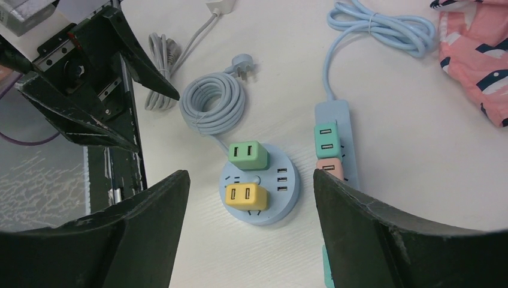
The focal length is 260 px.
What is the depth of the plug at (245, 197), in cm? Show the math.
Physical size ≈ 5.0 cm
Edge pixels: (225, 197), (267, 197)
Apparent size = 267 - 225 = 42 px
Depth = focal length * physical size / apparent size = 260 * 5.0 / 42 = 31.0 cm
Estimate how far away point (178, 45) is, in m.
0.54
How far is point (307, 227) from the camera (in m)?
0.33
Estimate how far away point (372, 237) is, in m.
0.07
